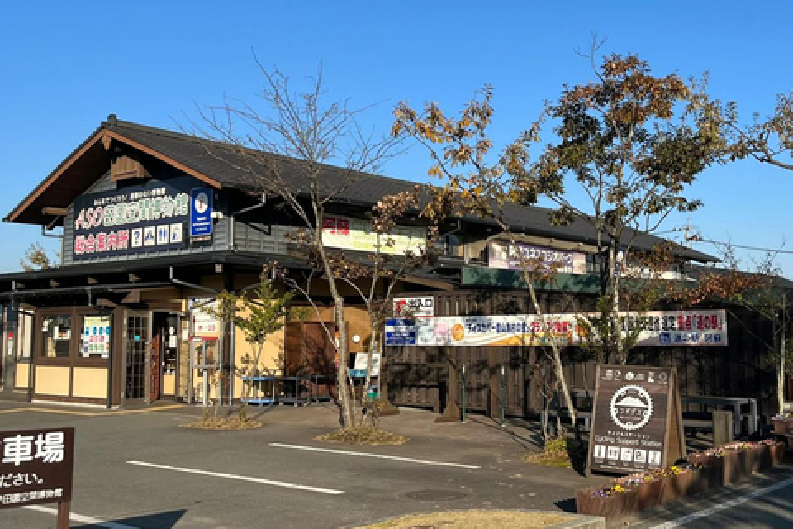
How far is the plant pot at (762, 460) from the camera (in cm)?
1051.6
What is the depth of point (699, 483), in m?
9.047
